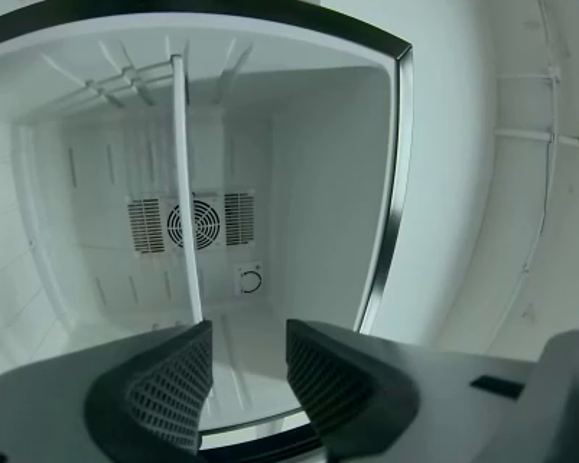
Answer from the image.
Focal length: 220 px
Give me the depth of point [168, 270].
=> 0.324 metres
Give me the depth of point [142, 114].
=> 0.230 metres
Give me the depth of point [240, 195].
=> 0.333 metres
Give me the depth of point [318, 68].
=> 0.146 metres
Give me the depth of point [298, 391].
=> 0.092 metres
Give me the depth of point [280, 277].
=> 0.363 metres
